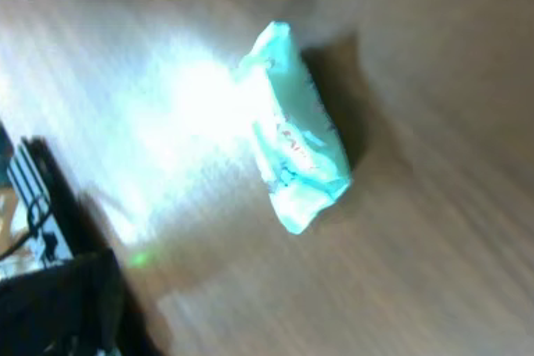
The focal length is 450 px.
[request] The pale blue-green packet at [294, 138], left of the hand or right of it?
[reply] It's left for the pale blue-green packet at [294, 138].
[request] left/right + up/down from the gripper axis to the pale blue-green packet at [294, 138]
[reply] It's 1.7 centimeters left and 5.7 centimeters down.
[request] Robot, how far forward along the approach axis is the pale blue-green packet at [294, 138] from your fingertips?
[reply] Looks like 17.7 centimeters.
